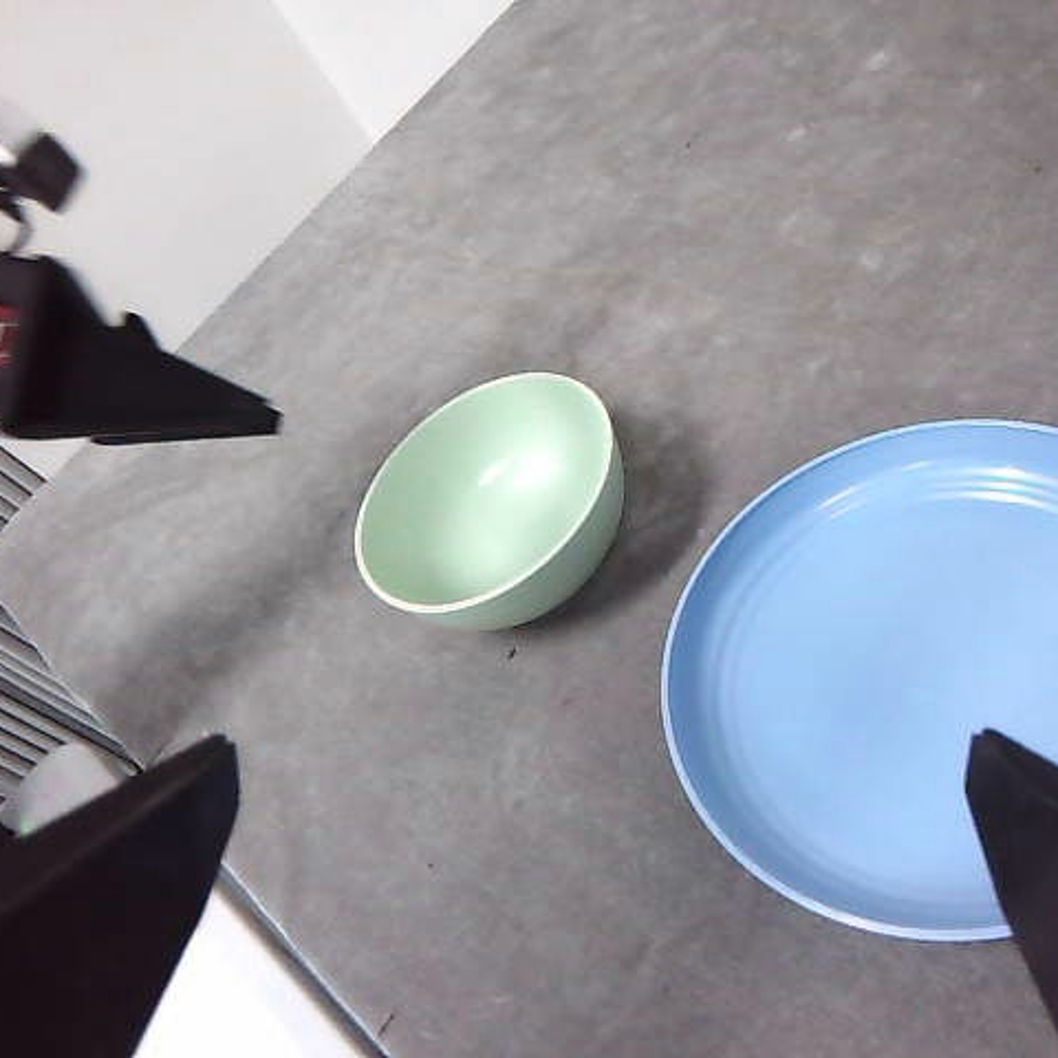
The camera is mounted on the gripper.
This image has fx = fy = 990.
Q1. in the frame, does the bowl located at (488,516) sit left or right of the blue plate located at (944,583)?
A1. left

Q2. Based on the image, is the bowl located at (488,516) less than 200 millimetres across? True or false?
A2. true

